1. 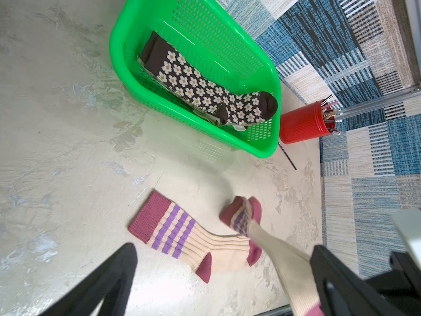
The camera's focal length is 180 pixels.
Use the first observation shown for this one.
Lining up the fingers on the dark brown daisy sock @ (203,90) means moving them 56 mm to the left and 29 mm up.
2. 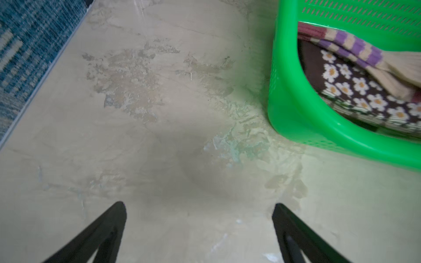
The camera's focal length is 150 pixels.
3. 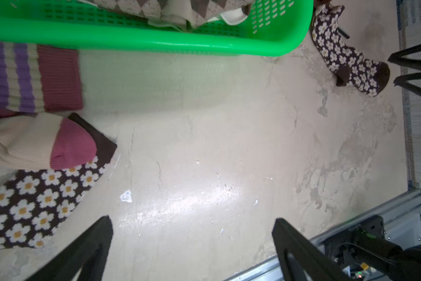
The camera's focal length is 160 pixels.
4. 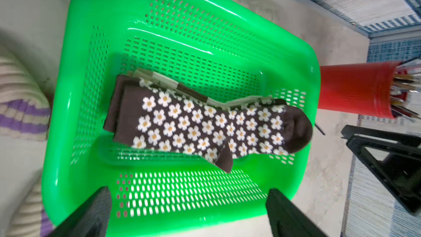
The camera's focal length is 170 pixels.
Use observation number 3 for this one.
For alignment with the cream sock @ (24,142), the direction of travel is left.
